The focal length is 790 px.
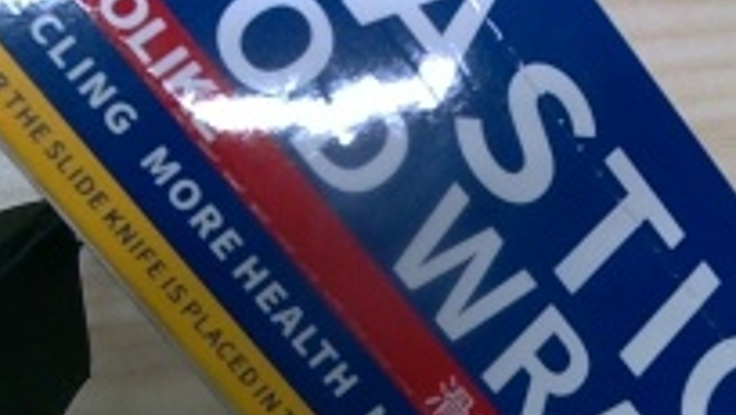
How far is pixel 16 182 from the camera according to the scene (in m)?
0.108

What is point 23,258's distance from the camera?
7.5 cm

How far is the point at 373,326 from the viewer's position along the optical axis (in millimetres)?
65

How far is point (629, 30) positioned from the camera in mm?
135

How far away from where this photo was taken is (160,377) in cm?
11.3

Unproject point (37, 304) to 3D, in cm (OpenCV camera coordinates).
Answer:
(-3.2, 0.9, 7.8)

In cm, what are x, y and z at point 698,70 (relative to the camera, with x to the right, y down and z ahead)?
(6.0, -2.5, 13.9)

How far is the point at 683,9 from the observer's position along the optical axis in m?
0.138

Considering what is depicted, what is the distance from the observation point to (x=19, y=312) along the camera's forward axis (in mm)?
75

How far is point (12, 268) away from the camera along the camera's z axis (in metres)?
0.074

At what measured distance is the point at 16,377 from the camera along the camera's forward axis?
0.075m

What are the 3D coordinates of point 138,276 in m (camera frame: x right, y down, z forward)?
(-0.017, 0.005, 0.060)
